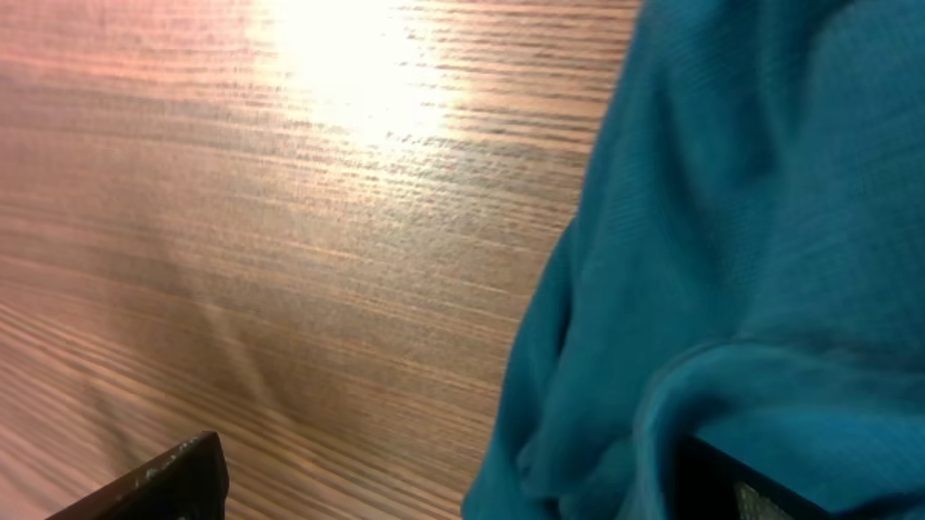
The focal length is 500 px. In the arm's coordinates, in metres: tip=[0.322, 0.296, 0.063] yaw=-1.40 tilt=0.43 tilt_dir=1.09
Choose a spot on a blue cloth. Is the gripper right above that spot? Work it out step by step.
Blue cloth: at (739, 322)
Spot straight below the gripper: (528, 353)
Offset right in the picture ~ 0.057 m
Offset up in the picture ~ 0.017 m
Picture right, in the arm's axes = (cos(yaw), sin(yaw)) = (cos(-1.40), sin(-1.40)) = (0.170, -0.985)
Picture up, in the arm's axes = (-sin(yaw), cos(yaw)) = (0.985, 0.170)
Move = offset right * picture right + offset up * picture up = 0.057 * (0.170, -0.985) + 0.017 * (0.985, 0.170) = (0.026, -0.053) m
New position = tip + move = (0.322, 0.296) + (0.026, -0.053) = (0.348, 0.243) m
Length of the move = sqrt(0.026**2 + (-0.053)**2) = 0.059 m
Lined up (within 0.02 m)? 0.059 >= 0.02, so no
